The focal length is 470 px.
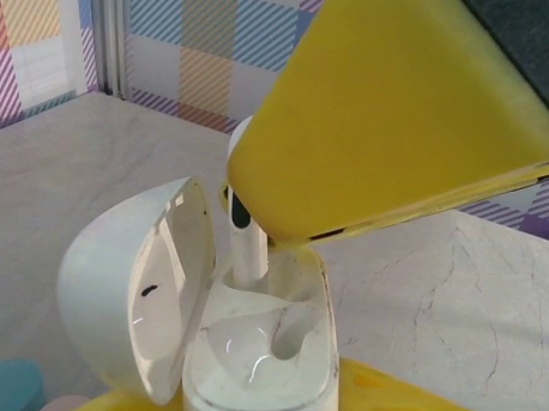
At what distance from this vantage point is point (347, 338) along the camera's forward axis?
37.5 centimetres

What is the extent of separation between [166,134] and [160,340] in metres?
0.585

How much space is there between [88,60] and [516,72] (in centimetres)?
77.1

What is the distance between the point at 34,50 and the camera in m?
0.623

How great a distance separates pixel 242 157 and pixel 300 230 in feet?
0.042

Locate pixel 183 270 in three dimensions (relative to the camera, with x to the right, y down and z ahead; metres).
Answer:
(-0.014, 0.010, 0.074)

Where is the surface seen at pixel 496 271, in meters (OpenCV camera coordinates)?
(0.224, 0.066, 0.476)

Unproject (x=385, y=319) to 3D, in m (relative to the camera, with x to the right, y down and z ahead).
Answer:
(0.094, 0.096, 0.399)

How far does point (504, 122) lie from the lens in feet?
0.165

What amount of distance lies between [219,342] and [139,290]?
13 millimetres

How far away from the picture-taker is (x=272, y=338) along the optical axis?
6.7cm

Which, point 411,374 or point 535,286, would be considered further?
point 535,286

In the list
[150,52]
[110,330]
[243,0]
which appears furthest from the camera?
[150,52]

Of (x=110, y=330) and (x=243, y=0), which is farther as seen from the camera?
(x=243, y=0)

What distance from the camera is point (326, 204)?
0.061 m

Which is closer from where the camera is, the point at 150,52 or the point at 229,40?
the point at 229,40

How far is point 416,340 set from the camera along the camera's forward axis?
38.3 centimetres

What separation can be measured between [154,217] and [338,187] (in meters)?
0.025

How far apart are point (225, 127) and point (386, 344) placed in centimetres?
45.9

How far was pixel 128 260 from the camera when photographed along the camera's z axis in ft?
0.181

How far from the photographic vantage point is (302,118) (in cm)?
5.9

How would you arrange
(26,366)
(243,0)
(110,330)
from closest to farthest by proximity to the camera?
1. (110,330)
2. (26,366)
3. (243,0)

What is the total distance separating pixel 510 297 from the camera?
17.51 inches
